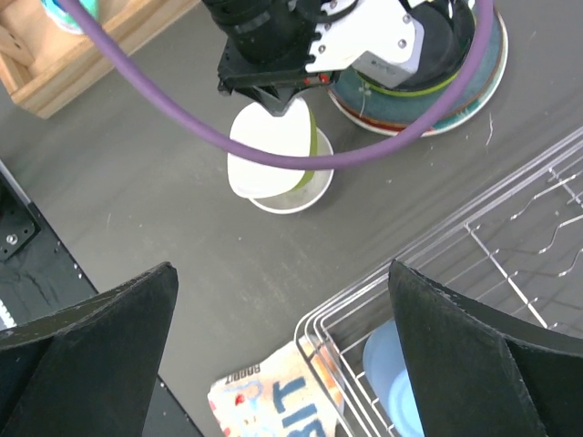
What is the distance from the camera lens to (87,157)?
514 mm

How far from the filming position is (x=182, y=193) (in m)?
0.478

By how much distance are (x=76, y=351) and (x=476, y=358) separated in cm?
9.0

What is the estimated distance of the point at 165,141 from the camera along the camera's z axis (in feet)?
1.627

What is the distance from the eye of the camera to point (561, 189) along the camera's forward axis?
0.397 m

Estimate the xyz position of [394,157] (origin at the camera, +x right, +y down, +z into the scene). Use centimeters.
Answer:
(12.7, -7.9, 43.7)

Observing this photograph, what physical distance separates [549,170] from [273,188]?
12.53 inches

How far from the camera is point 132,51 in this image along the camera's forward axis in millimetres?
526

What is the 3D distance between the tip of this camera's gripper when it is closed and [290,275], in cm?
29.1

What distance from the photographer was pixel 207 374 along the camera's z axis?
434 mm

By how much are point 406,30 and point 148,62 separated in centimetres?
42.4

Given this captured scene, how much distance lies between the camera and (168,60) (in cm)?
51.6

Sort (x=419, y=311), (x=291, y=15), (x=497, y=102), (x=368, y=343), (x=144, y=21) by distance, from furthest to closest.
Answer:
(x=144, y=21) > (x=497, y=102) > (x=368, y=343) > (x=291, y=15) > (x=419, y=311)

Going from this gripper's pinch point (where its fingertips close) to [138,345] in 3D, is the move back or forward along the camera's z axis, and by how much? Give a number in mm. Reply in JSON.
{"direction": "back", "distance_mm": 40}

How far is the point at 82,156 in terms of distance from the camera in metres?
0.516

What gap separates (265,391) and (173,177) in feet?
0.967

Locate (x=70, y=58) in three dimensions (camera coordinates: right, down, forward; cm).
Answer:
(-30.4, -22.4, 48.5)

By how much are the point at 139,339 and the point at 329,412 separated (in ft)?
1.005

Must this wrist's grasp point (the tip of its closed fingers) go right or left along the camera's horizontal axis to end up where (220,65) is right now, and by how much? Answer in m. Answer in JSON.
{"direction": "left", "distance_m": 0.054}

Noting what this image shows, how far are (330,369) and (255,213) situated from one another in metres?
0.205

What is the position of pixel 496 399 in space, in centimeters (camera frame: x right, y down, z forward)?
(4.3, 3.7, 7.4)

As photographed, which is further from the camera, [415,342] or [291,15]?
[291,15]

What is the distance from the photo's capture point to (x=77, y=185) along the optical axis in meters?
0.509

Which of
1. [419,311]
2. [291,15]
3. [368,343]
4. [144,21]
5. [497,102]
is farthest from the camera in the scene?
[144,21]

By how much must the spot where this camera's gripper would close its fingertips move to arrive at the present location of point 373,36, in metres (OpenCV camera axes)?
(0.057, -0.140, 0.080)

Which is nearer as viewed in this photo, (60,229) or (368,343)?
(368,343)

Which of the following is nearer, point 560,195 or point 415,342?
point 415,342
